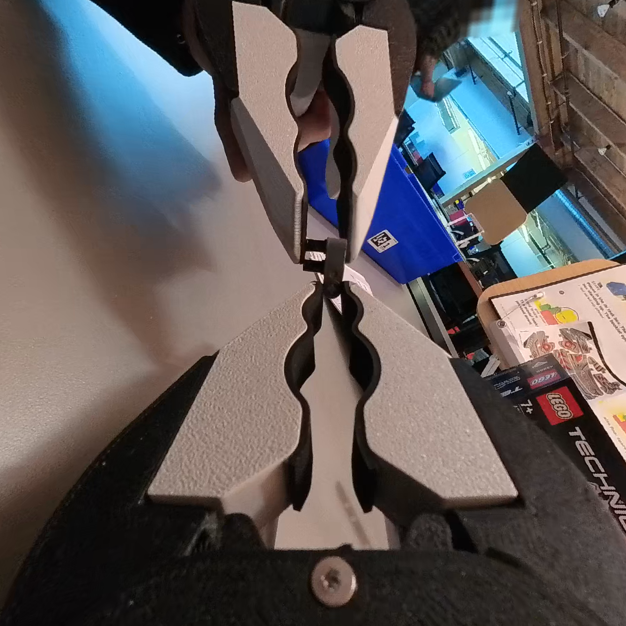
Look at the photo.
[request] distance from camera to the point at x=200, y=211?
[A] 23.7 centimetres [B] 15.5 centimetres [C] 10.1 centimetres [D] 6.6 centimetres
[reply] [A] 23.7 centimetres
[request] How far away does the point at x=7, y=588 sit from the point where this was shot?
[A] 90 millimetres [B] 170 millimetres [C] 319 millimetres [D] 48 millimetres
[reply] [A] 90 millimetres
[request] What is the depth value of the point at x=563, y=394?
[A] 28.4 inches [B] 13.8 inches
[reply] [B] 13.8 inches
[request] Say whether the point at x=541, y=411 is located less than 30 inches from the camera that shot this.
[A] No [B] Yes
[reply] [B] Yes
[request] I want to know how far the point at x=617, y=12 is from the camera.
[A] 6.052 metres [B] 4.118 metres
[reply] [B] 4.118 metres
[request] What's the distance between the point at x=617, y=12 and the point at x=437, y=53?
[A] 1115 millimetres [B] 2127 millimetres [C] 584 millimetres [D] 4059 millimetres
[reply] [D] 4059 millimetres
